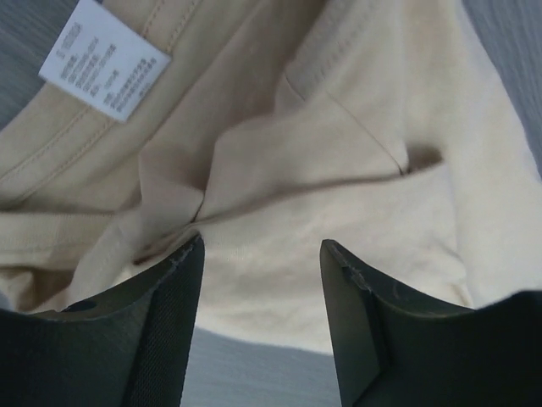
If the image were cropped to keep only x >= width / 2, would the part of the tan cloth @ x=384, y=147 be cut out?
No
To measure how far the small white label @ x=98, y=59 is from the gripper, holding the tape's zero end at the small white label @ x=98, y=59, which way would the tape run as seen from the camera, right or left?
Right
